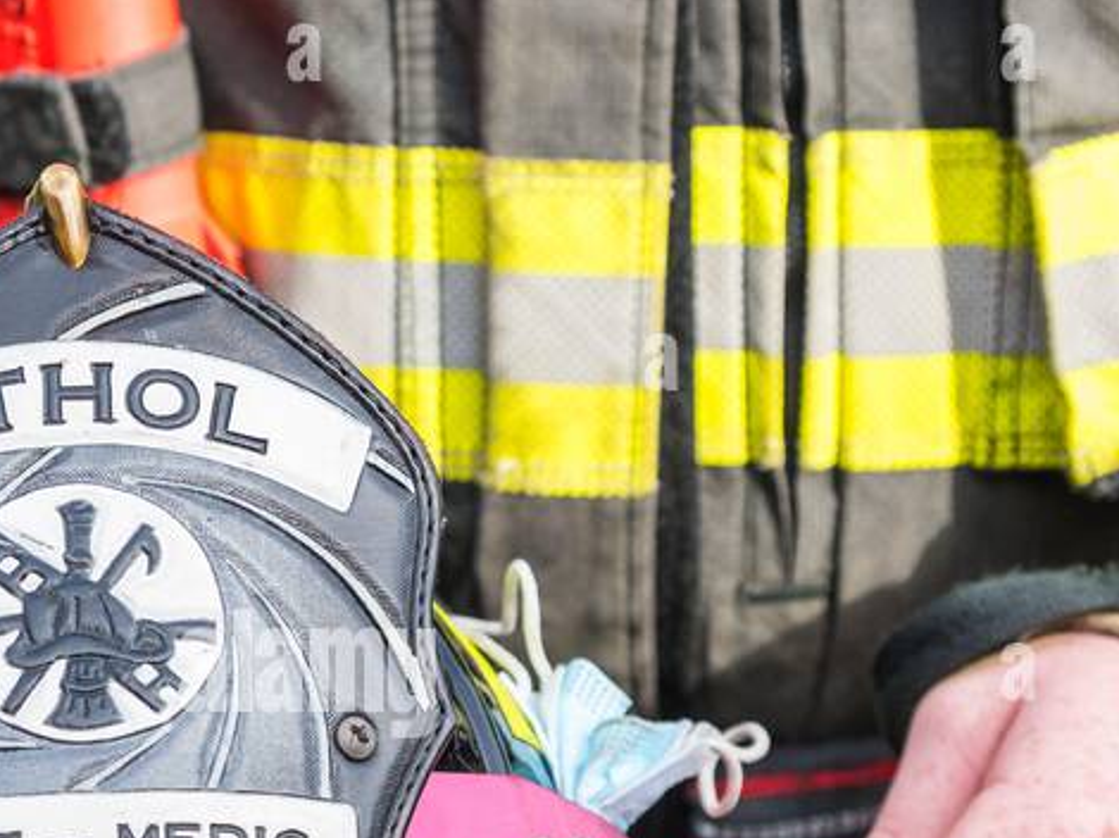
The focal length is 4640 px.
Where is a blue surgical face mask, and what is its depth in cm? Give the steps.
Location: (605, 724)
Opposite edges: (463, 622), (727, 810)
Span in the image = √((727 − 463)² + (810 − 622)²) = 324 px
Real span ≈ 7.0 cm
Depth = focal length × real span / span in the image = 4640 × 7.0 / 324 = 100.2 cm
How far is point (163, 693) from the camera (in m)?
0.896
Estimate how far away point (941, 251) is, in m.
1.082
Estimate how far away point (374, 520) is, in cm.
93.1
